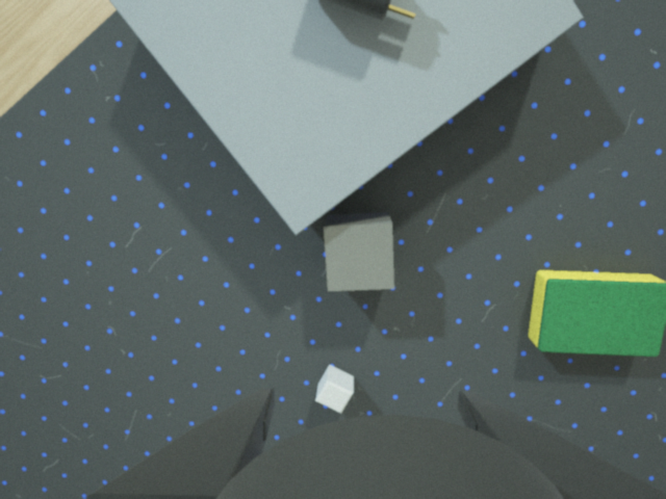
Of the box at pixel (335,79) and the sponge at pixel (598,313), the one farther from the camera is the sponge.
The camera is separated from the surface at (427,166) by 14.0 in.
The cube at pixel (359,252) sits 12.9 in from the camera.
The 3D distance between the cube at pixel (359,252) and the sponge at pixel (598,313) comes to 7.2 in.
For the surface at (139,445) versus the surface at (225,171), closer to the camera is the surface at (225,171).
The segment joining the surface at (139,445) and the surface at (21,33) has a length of 36.9 in.
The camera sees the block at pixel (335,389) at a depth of 14.6 in.
